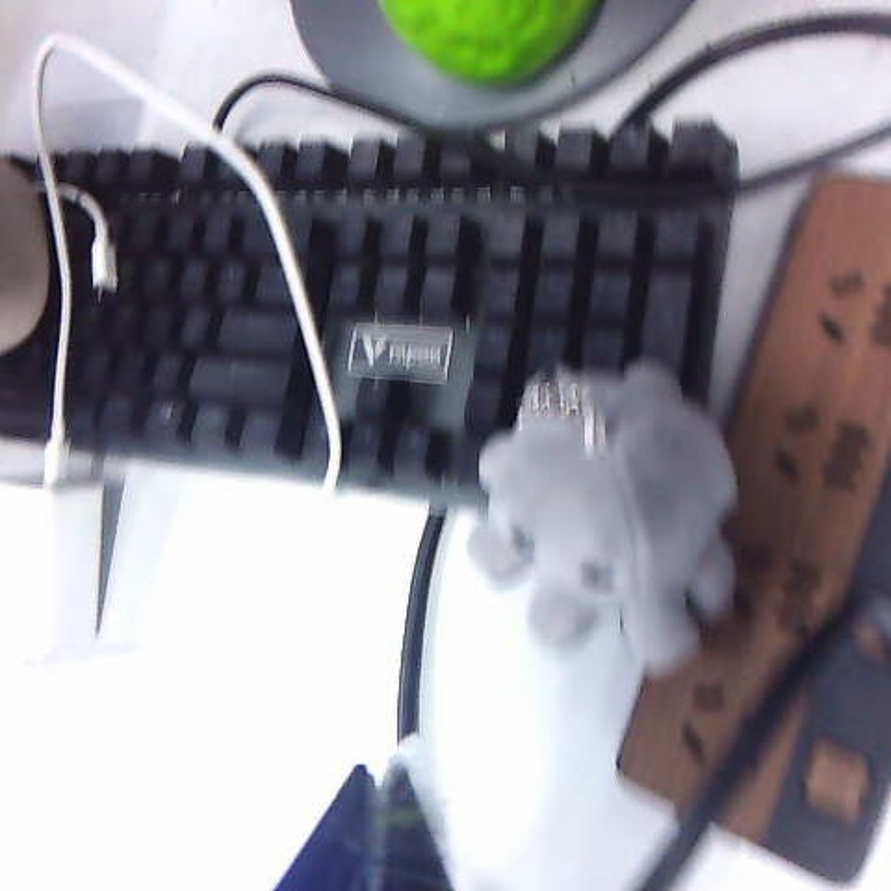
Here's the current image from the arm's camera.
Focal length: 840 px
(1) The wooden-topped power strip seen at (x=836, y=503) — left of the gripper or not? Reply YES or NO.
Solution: NO
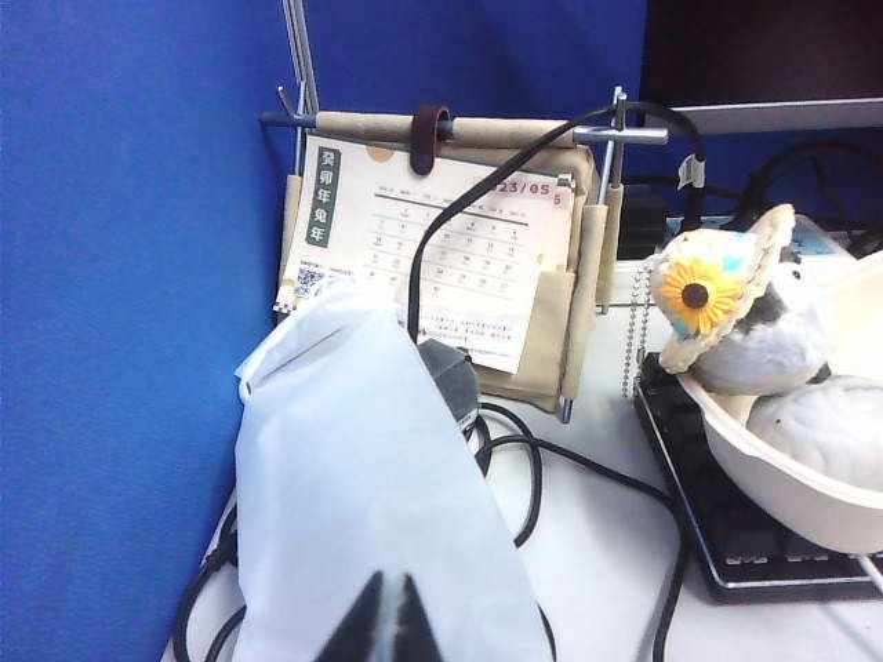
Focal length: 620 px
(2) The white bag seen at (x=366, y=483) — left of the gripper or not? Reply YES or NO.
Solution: YES
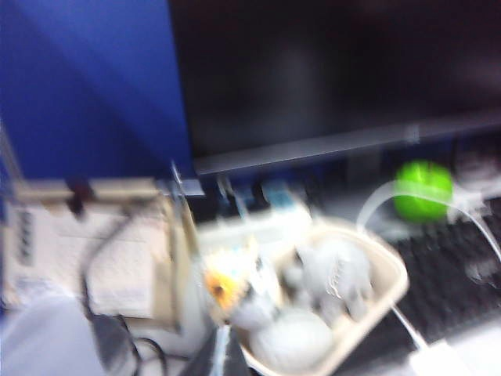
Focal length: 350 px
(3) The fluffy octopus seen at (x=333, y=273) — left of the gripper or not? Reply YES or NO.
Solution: NO
